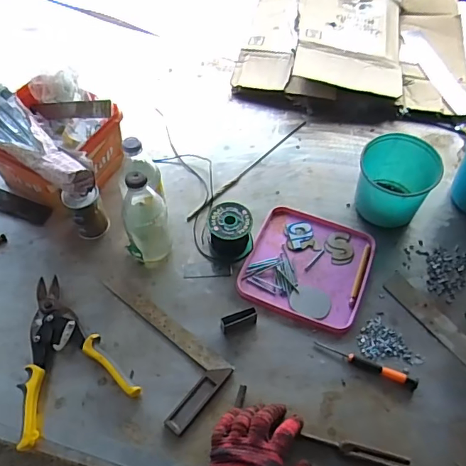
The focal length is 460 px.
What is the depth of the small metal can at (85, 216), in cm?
74.0
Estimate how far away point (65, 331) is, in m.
0.64
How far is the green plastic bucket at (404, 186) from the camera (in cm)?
76.4
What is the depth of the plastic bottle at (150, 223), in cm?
69.2
